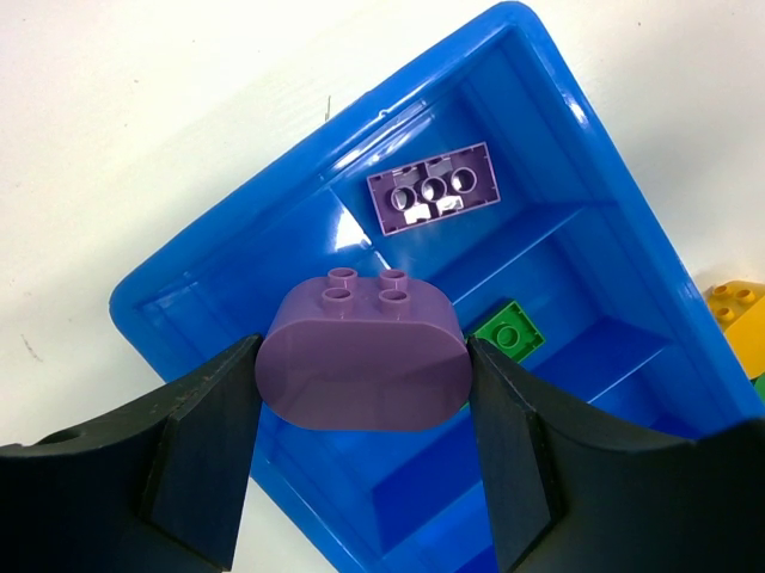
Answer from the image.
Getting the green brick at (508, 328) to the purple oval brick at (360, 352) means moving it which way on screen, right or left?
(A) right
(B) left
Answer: B
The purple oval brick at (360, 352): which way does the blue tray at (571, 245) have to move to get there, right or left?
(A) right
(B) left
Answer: B
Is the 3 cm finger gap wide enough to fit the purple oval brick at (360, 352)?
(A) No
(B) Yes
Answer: A
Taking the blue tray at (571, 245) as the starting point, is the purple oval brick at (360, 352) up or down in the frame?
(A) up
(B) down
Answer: B
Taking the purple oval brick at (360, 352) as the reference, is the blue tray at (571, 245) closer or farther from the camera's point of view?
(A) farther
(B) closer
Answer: A
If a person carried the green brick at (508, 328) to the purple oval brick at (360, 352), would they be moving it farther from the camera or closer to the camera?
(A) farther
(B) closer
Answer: B
